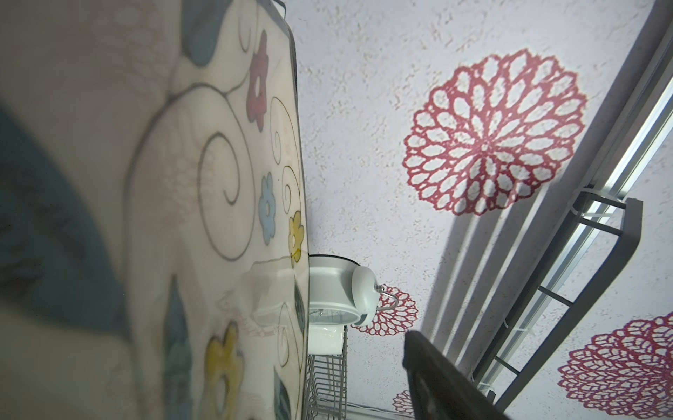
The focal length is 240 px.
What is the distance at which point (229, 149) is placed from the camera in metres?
0.083

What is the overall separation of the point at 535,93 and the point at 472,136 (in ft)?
0.233

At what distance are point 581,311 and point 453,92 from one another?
276 millimetres

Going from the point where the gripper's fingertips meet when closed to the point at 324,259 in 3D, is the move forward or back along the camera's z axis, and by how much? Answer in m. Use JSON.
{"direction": "forward", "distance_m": 0.158}

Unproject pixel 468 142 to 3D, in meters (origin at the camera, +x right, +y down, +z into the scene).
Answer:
(0.195, -0.081, 0.309)

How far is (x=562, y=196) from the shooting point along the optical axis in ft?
1.048

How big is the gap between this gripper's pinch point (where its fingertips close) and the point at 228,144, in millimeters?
79

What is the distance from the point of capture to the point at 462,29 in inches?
9.95

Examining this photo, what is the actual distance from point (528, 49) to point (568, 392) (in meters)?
0.673

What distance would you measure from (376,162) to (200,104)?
0.989 feet

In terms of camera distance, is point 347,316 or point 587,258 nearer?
point 347,316

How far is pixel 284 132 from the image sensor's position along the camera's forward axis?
0.484ft

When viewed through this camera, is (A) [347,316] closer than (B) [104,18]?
No

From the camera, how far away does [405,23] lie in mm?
258

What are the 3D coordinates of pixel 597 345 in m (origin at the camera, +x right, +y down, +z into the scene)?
(0.506, 0.233, 0.428)

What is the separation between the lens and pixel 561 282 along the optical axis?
1.149 feet

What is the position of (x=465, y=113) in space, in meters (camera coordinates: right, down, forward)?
(0.181, -0.111, 0.292)

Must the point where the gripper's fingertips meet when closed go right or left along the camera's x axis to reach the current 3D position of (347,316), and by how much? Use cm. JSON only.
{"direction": "right", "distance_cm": 3.3}

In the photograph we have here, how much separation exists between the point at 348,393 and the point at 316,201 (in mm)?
618

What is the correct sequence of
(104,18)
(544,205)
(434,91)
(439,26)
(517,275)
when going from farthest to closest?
(517,275), (544,205), (434,91), (439,26), (104,18)

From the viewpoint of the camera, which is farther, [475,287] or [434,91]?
[475,287]

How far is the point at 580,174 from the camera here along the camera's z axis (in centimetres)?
30.3

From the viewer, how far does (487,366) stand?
0.491 metres

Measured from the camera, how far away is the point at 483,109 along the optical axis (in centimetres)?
28.7

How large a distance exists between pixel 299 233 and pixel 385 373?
0.120 metres

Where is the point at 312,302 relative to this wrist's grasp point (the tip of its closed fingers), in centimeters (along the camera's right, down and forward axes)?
(-0.8, 4.0, 14.7)

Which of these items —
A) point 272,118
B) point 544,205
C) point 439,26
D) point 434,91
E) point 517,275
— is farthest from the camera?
point 517,275
